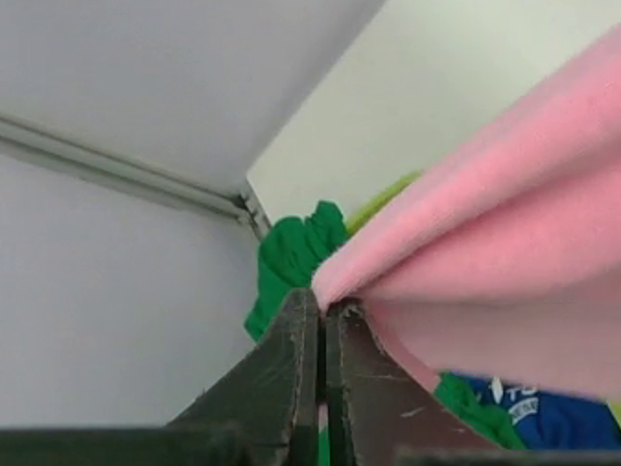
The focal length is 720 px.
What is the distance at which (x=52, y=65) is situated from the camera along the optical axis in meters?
0.72

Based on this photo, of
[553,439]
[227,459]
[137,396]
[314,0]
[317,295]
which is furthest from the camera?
[314,0]

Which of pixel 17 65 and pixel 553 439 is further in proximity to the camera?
pixel 17 65

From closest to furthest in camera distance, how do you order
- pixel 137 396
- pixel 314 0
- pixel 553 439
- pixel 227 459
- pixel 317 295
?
1. pixel 227 459
2. pixel 317 295
3. pixel 553 439
4. pixel 137 396
5. pixel 314 0

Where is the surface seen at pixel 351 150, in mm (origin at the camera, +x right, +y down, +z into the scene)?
(45, -92, 794)

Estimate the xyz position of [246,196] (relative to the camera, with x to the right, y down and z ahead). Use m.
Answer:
(-0.083, -0.048, 0.937)

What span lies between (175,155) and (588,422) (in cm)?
55.0

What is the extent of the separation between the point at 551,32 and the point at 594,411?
339 millimetres

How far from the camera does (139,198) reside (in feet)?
2.74

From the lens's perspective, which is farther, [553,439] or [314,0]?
[314,0]

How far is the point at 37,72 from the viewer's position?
0.72 meters

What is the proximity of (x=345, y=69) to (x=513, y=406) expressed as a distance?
17.20 inches

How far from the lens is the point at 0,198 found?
675mm

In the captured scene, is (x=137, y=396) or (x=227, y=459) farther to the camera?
(x=137, y=396)

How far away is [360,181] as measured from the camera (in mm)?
772

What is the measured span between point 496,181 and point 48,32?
664 mm

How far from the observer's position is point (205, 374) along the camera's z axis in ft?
2.23

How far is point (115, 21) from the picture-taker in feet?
2.36

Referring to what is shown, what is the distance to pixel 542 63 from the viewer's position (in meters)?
0.65

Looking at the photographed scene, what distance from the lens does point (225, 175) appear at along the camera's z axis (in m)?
0.92

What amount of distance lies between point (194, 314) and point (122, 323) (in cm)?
9.8

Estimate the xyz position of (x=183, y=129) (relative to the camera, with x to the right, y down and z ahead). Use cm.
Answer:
(-14.8, -12.1, 84.2)

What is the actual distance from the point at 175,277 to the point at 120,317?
0.382 ft
